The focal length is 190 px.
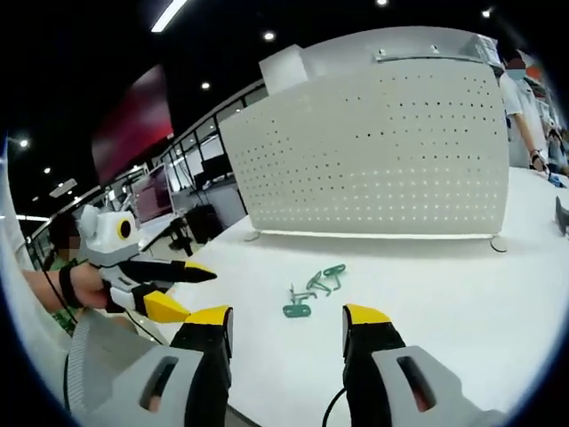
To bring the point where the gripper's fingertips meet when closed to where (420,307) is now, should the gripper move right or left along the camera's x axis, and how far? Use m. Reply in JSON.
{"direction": "right", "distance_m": 0.185}

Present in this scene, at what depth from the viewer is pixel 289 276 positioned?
0.374 metres

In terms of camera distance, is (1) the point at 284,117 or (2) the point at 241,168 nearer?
(1) the point at 284,117

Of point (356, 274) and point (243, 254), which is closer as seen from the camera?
point (356, 274)

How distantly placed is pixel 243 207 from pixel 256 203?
5.956 ft

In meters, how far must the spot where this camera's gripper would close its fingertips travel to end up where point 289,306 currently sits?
0.166

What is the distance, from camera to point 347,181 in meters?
0.382

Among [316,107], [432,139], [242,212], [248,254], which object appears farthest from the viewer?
[242,212]

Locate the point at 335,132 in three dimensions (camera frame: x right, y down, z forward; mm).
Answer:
(97, -178, 342)

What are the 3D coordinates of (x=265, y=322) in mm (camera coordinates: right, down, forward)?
(-36, 168, 276)

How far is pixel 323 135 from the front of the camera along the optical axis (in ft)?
1.179

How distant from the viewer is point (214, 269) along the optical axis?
47.0cm

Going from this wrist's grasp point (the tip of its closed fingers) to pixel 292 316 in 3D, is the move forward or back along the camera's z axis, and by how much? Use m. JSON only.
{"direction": "forward", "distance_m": 0.144}

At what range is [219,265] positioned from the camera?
0.487 metres

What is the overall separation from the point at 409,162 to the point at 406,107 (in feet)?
0.351

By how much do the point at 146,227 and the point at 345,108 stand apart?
3.111ft

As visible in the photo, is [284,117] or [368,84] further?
[284,117]

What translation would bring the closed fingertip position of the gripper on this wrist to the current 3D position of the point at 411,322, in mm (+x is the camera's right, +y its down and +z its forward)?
(160, 87, 63)

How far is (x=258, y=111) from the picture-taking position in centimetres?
40.3

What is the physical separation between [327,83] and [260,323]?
0.461 meters

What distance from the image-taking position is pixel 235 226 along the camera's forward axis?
2.432ft

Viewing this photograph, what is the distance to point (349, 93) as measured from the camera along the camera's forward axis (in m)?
0.287

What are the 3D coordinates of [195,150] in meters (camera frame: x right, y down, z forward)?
(-2.583, -1.946, 4.563)

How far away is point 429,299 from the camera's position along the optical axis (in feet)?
0.681

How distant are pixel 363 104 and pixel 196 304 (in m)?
0.534

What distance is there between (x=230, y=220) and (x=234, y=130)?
83.99 inches

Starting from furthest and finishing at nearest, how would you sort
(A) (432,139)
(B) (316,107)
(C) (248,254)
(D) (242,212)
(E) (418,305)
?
1. (D) (242,212)
2. (C) (248,254)
3. (B) (316,107)
4. (A) (432,139)
5. (E) (418,305)
